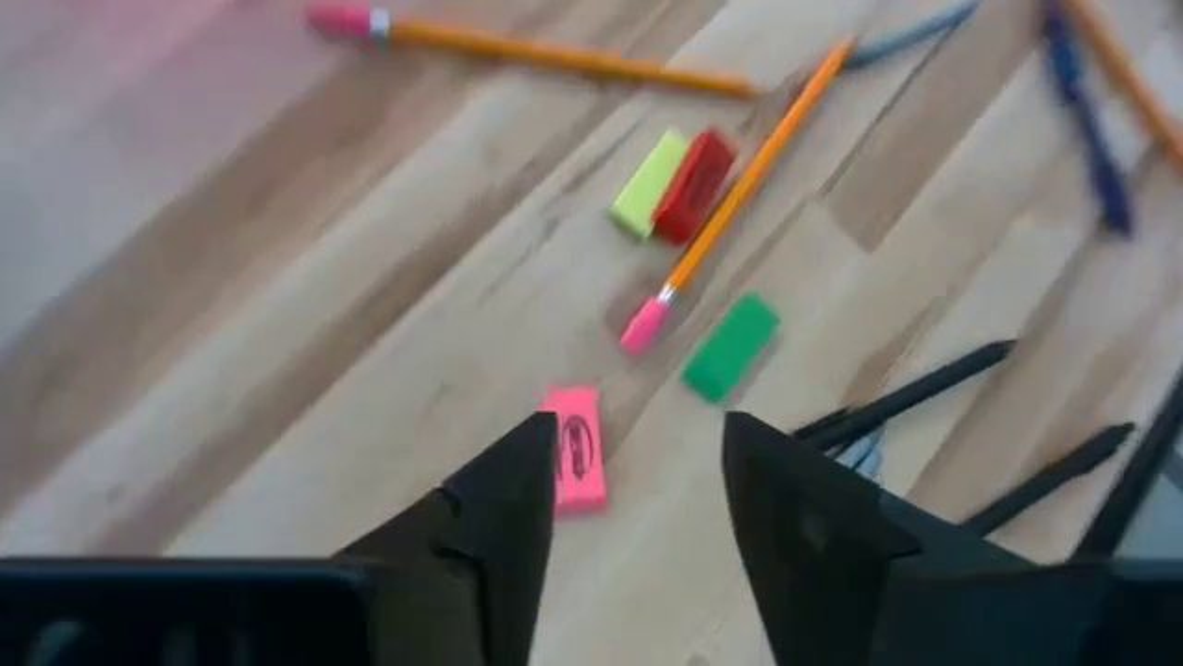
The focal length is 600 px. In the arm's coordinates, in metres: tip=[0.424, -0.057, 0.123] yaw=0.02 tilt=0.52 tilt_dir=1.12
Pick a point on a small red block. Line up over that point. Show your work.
Small red block: at (697, 182)
Where the gripper would land: (536, 423)
Offset right in the picture ≈ 0.066 m
Offset up in the picture ≈ 0.102 m
Picture right, in the arm's axes = (cos(yaw), sin(yaw)) = (cos(0.02), sin(0.02)) = (1.000, 0.020)
Picture up, in the arm's axes = (-sin(yaw), cos(yaw)) = (-0.020, 1.000)
Move = offset right · picture right + offset up · picture up = 0.066 · (1.000, 0.020) + 0.102 · (-0.020, 1.000) = (0.064, 0.103) m
Goal = tip + move = (0.424, -0.057) + (0.064, 0.103) = (0.488, 0.046) m
Distance to move = √(0.064² + 0.103²) = 0.121 m
Already lined up (within 0.02 m)? 0.121 ≥ 0.02, so no
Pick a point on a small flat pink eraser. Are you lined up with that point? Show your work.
Small flat pink eraser: at (575, 446)
Where the gripper would land: (536, 423)
Offset right in the picture ≈ 0.015 m
Offset up in the picture ≈ -0.009 m
Picture right, in the arm's axes = (cos(yaw), sin(yaw)) = (cos(0.02), sin(0.02)) = (1.000, 0.020)
Picture up, in the arm's axes = (-sin(yaw), cos(yaw)) = (-0.020, 1.000)
Move = offset right · picture right + offset up · picture up = 0.015 · (1.000, 0.020) + (-0.009) · (-0.020, 1.000) = (0.015, -0.009) m
Goal = tip + move = (0.424, -0.057) + (0.015, -0.009) = (0.439, -0.066) m
Distance to move = √(0.015² + (-0.009)²) = 0.017 m
Lined up (within 0.02 m)? 0.017 < 0.02, so yes
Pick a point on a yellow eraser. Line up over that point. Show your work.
Yellow eraser: at (649, 182)
Where the gripper would land: (536, 423)
Offset right in the picture ≈ 0.047 m
Offset up in the picture ≈ 0.103 m
Picture right, in the arm's axes = (cos(yaw), sin(yaw)) = (cos(0.02), sin(0.02)) = (1.000, 0.020)
Picture up, in the arm's axes = (-sin(yaw), cos(yaw)) = (-0.020, 1.000)
Move = offset right · picture right + offset up · picture up = 0.047 · (1.000, 0.020) + 0.103 · (-0.020, 1.000) = (0.045, 0.104) m
Goal = tip + move = (0.424, -0.057) + (0.045, 0.104) = (0.469, 0.047) m
Distance to move = √(0.045² + 0.104²) = 0.113 m
Already lined up (within 0.02 m)? 0.113 ≥ 0.02, so no
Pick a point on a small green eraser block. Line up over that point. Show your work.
Small green eraser block: at (729, 346)
Where the gripper would land: (536, 423)
Offset right in the picture ≈ 0.083 m
Offset up in the picture ≈ 0.032 m
Picture right, in the arm's axes = (cos(yaw), sin(yaw)) = (cos(0.02), sin(0.02)) = (1.000, 0.020)
Picture up, in the arm's axes = (-sin(yaw), cos(yaw)) = (-0.020, 1.000)
Move = offset right · picture right + offset up · picture up = 0.083 · (1.000, 0.020) + 0.032 · (-0.020, 1.000) = (0.082, 0.034) m
Goal = tip + move = (0.424, -0.057) + (0.082, 0.034) = (0.506, -0.023) m
Distance to move = √(0.082² + 0.034²) = 0.089 m
Already lined up (within 0.02 m)? 0.089 ≥ 0.02, so no
